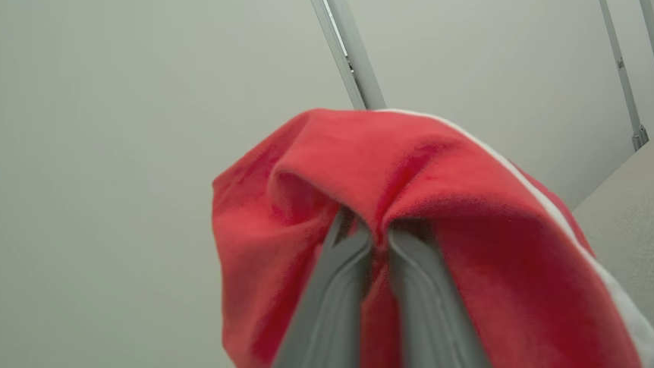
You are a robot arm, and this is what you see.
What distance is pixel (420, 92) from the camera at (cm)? about 81 cm
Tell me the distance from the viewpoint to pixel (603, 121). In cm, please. about 113 cm
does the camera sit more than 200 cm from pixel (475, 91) no
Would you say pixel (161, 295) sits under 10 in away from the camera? no
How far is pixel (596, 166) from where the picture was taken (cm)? about 111 cm
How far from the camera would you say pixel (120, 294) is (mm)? about 588 mm
